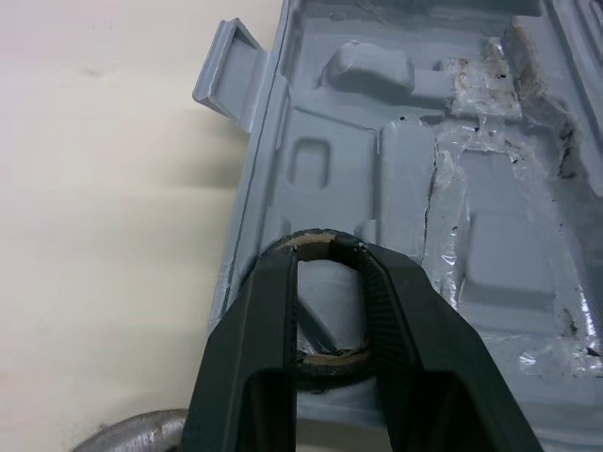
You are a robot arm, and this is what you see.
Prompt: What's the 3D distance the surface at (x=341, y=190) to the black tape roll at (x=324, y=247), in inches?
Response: I get 1.1 in.

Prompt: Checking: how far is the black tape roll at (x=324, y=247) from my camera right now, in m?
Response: 0.102 m, roughly.

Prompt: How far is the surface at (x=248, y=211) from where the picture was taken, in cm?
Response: Somewhere near 11.1 cm.

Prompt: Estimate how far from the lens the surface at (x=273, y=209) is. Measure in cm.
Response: I'd estimate 11.6 cm.

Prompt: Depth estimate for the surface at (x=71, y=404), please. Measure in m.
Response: 0.101 m, roughly.

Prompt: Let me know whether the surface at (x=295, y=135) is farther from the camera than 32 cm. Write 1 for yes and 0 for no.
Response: 0

